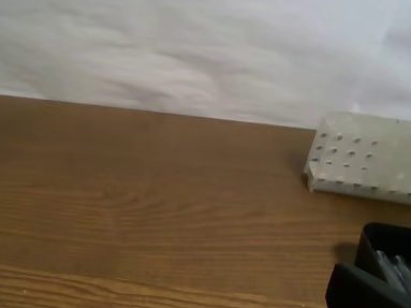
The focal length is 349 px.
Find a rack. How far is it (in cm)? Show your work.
Position in the image: (393, 163)
Edges: (392, 200), (406, 120)
Apparent span = √((406 − 392)² + (200 − 120)²) = 81 px
Real span ≈ 10.6 cm
Depth = focal length × real span / apparent span = 349 × 10.6 / 81 = 45.7 cm
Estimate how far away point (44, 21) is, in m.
0.587
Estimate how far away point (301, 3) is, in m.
0.531
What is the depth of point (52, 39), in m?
0.600
